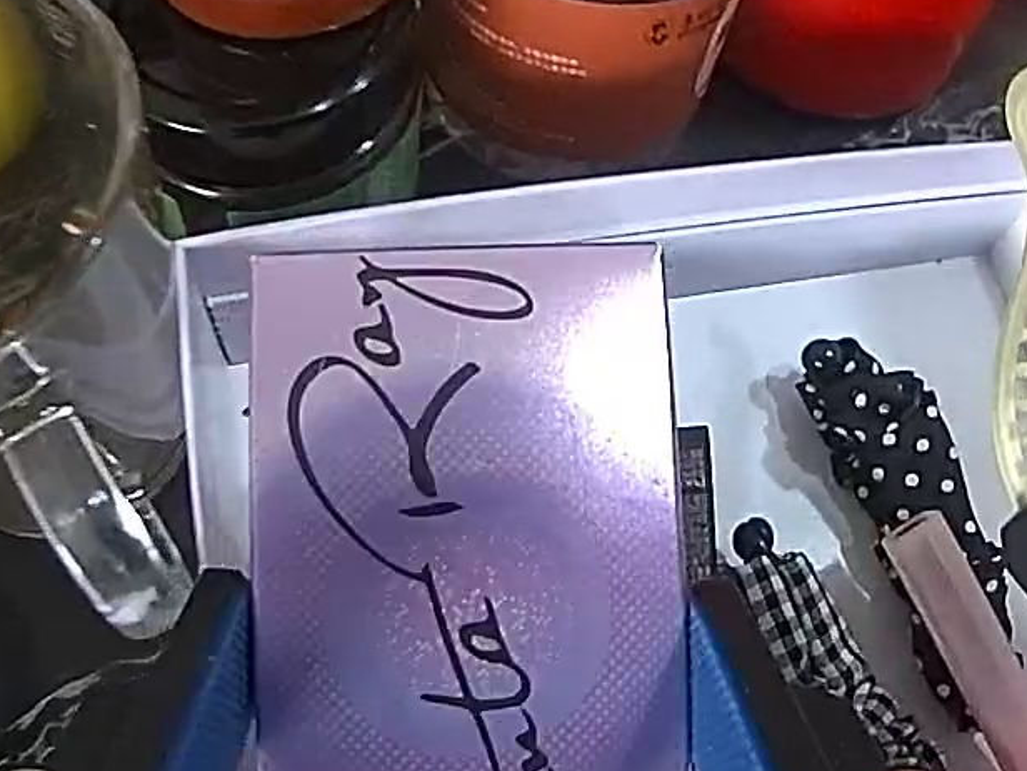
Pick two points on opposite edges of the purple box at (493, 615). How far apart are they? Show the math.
Actual span ≈ 4.8 cm
Opposite edges: (255, 624), (683, 609)
Span in pixels = √((683 − 255)² + (624 − 609)²) = 428 px
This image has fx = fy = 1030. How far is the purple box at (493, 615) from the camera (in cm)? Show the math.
Depth = focal length × actual span ÷ span in pixels = 1030 × 4.8 ÷ 428 = 11.6 cm
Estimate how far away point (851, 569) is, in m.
0.229
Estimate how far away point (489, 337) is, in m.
0.117
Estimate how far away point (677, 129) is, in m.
0.265
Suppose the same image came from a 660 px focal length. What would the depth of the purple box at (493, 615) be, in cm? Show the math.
Depth = focal length × actual span ÷ span in pixels = 660 × 4.8 ÷ 428 = 7.4 cm
